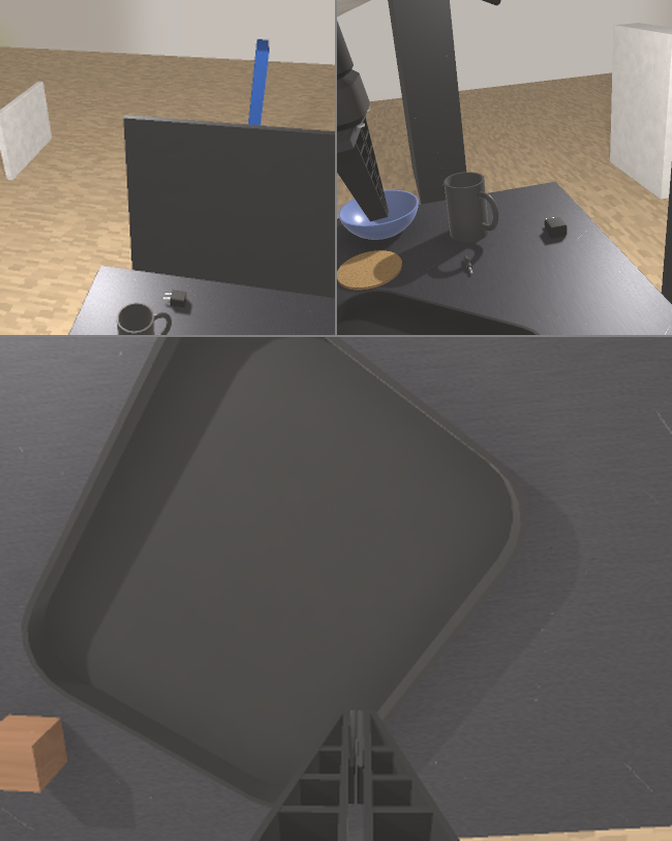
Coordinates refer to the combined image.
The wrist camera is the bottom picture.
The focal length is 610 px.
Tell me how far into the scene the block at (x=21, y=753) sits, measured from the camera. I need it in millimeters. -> Its depth is about 410 mm.
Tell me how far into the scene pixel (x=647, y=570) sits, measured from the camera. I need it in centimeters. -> Roughly 38.4 cm from the viewpoint.
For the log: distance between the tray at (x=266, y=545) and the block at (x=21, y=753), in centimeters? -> Roughly 21.7 cm in a straight line.
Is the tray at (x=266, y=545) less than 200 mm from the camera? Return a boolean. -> False
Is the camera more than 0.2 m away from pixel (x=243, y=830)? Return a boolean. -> True
